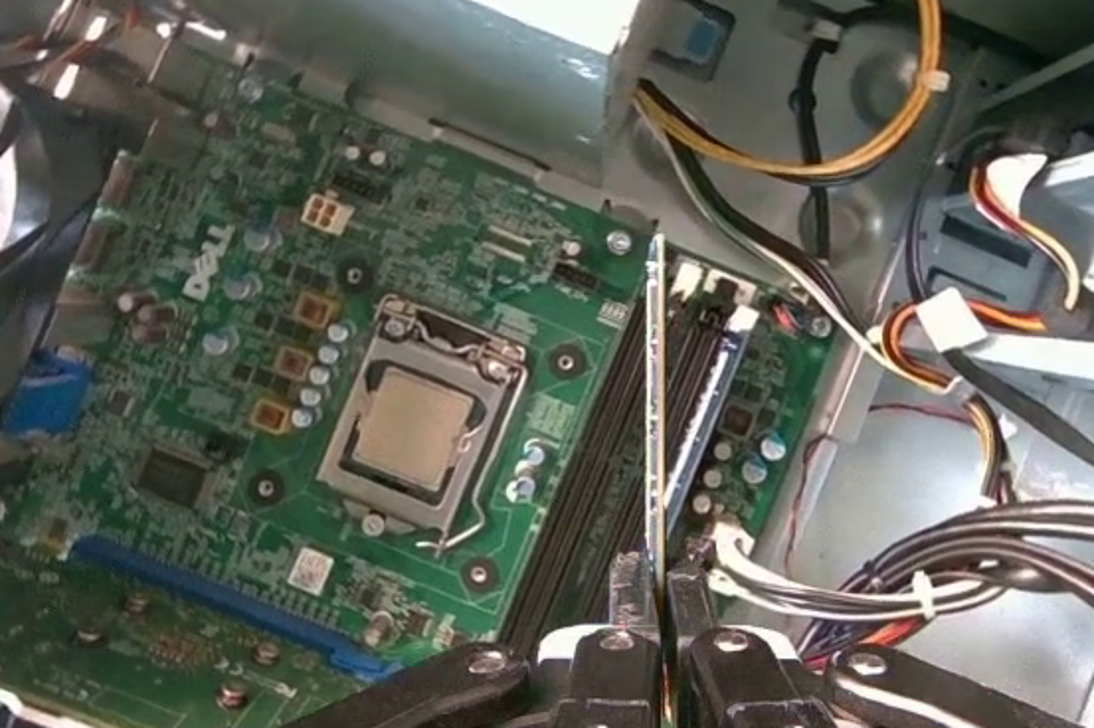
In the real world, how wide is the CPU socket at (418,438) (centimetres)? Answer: 5.0 centimetres
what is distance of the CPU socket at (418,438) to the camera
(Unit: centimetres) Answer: 25.1 centimetres
